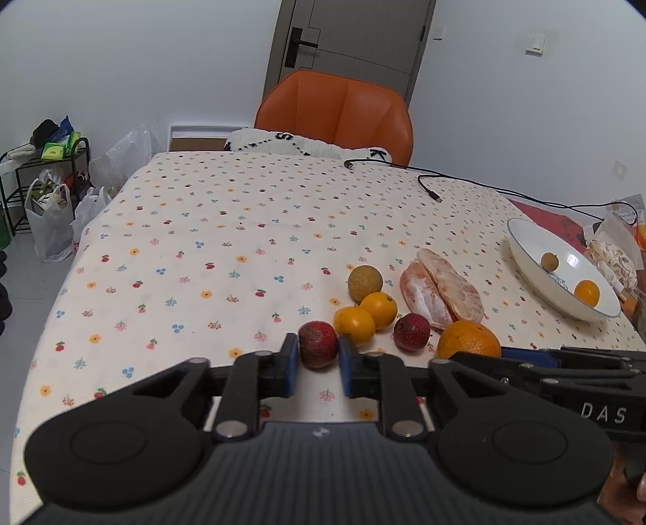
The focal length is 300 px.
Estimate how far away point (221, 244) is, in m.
0.238
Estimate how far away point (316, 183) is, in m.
0.391
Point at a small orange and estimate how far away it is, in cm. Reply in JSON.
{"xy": [354, 325], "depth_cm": 17.4}
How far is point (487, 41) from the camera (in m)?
0.957
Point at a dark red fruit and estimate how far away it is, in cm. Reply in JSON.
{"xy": [318, 344], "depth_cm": 15.5}
